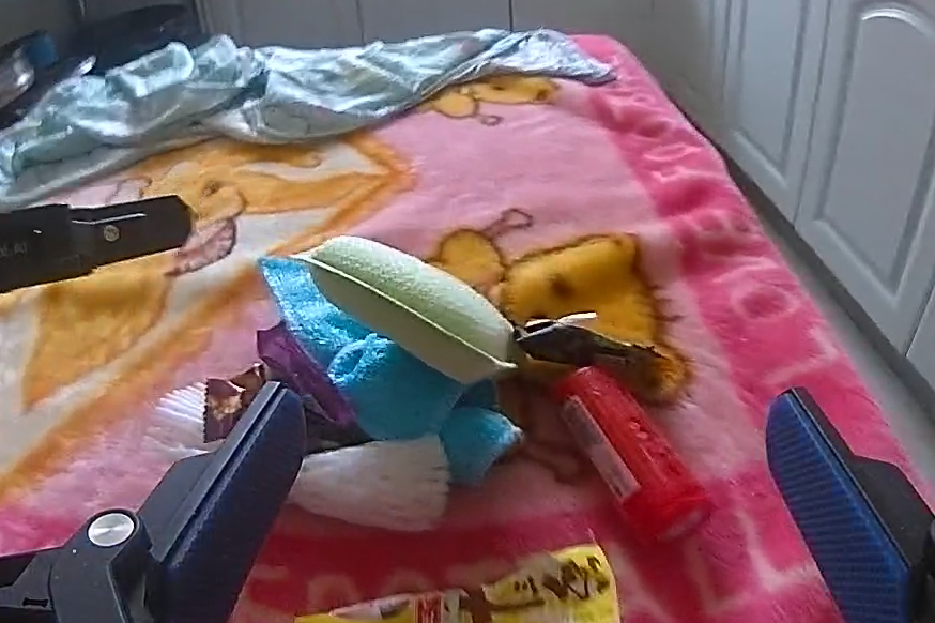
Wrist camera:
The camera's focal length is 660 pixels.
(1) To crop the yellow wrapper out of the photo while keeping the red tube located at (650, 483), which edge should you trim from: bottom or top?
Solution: Bottom.
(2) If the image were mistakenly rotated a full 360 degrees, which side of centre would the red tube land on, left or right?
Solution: Right.
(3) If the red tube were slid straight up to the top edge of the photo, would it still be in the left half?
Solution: No.
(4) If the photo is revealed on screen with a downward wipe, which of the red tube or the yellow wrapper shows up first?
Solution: The red tube.
